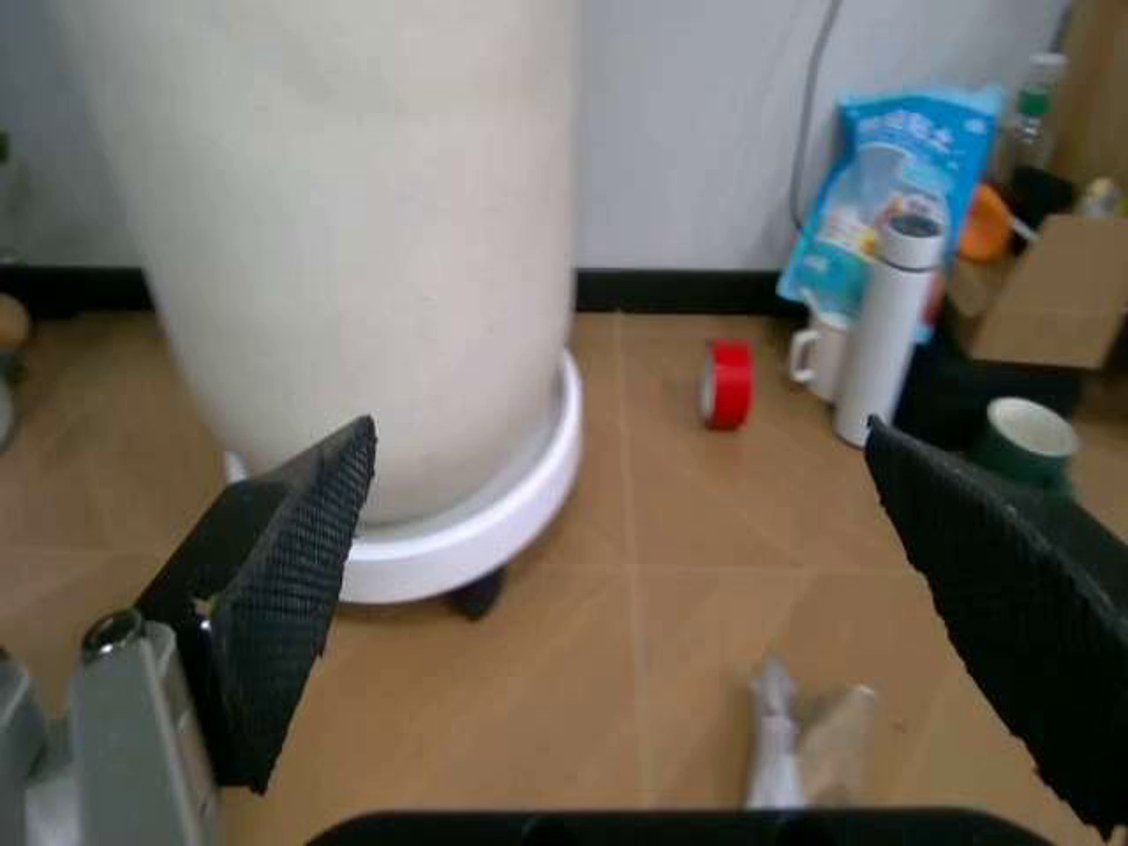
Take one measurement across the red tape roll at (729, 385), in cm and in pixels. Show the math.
Physical size ≈ 6.2 cm
Opposite edges: (704, 385), (753, 385)
Size in the image = 753 − 704 = 49 px
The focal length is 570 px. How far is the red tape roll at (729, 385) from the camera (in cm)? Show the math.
Distance from the camera = focal length × physical size / size in the image = 570 × 6.2 / 49 = 72.1 cm
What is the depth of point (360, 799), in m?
0.490
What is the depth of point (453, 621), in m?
0.601
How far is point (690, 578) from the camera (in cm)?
63.0
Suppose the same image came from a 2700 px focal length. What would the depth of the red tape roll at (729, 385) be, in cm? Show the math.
Distance from the camera = focal length × physical size / size in the image = 2700 × 6.2 / 49 = 341.6 cm
